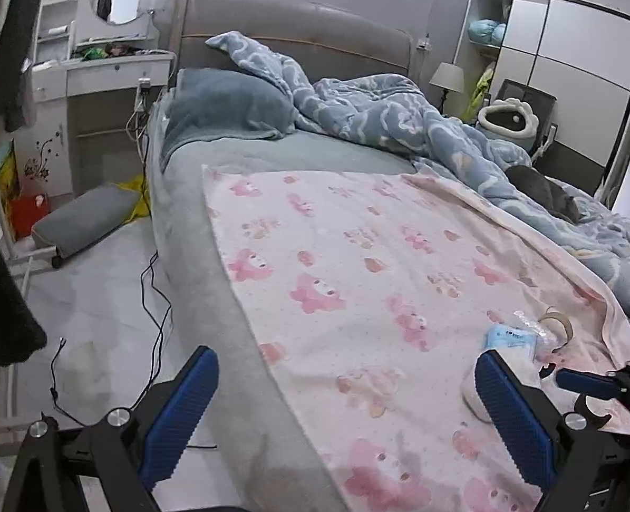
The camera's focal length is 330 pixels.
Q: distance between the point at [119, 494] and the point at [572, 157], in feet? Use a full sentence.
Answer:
The distance of the point at [119, 494] from the point at [572, 157] is about 7.8 feet.
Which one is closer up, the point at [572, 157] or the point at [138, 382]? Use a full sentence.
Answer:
Comparing the point at [572, 157] with the point at [138, 382], the nearer to the camera is the point at [138, 382].
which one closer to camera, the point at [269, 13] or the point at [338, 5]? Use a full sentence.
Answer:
The point at [269, 13] and the point at [338, 5] differ in depth, and the closer of them is the point at [269, 13].
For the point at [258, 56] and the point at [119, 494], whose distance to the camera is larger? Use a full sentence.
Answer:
In this photo, of the point at [258, 56] and the point at [119, 494], the more distant one is the point at [258, 56].
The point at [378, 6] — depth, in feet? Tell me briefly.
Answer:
The depth of the point at [378, 6] is 5.3 feet.
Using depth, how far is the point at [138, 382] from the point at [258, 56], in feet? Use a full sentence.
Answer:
Measured point to point, the point at [138, 382] and the point at [258, 56] are 3.8 feet apart.
